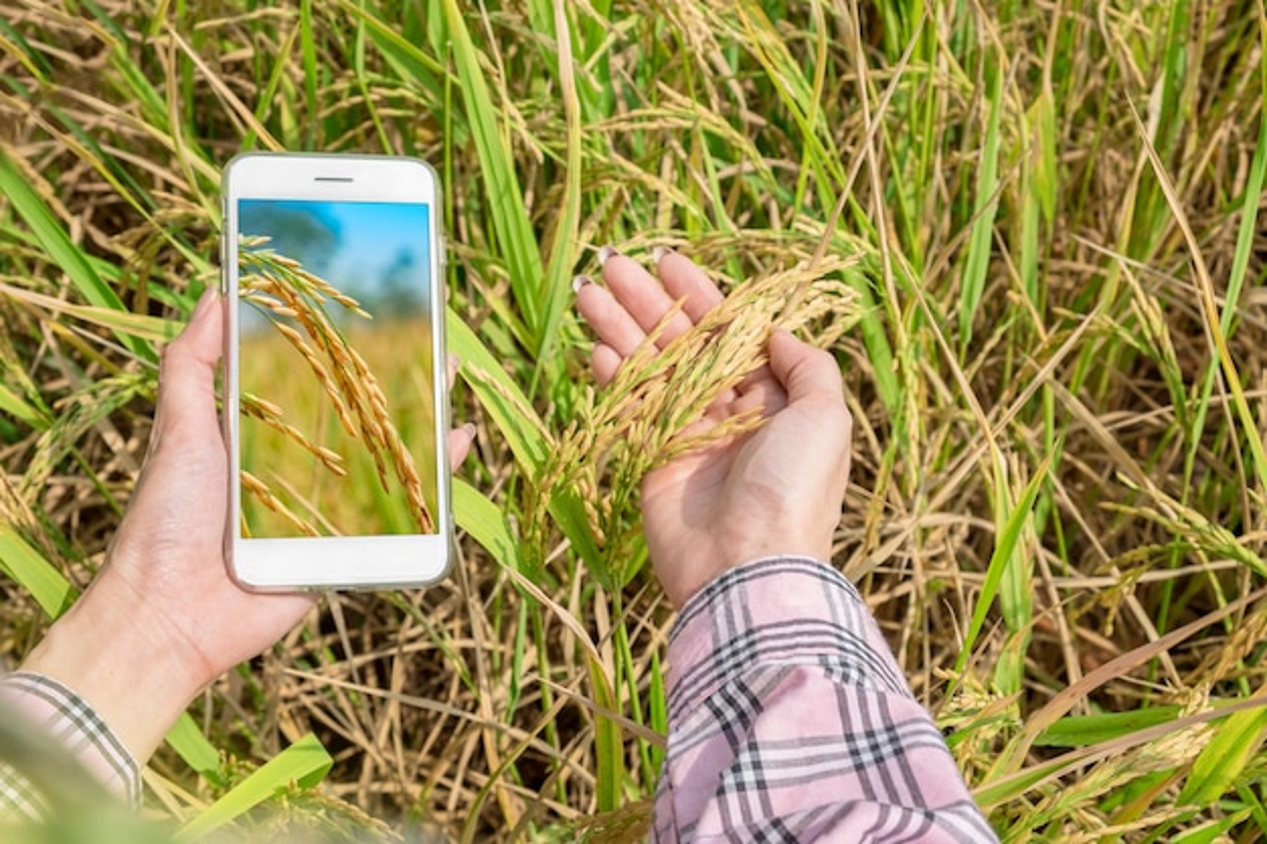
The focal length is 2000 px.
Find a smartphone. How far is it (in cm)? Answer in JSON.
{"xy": [334, 373], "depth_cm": 73.1}
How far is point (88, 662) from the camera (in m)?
0.705
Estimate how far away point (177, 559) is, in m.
0.718
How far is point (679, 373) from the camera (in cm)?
66.9
